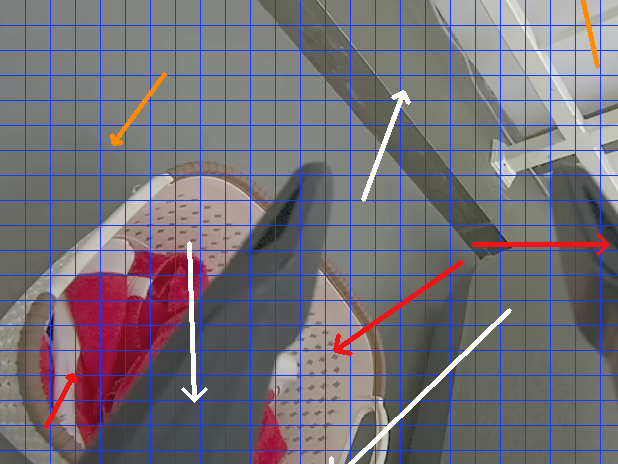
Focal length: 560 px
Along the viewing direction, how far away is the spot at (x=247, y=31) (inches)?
28.3 in
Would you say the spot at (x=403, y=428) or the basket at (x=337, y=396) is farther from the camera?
the spot at (x=403, y=428)
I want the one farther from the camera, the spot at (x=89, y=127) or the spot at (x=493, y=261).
the spot at (x=493, y=261)
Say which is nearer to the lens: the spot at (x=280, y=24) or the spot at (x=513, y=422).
the spot at (x=513, y=422)
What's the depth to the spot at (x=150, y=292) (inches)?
19.4 in
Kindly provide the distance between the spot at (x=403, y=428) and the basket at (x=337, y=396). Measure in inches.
9.5 in
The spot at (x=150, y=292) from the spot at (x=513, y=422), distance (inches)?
15.2 in
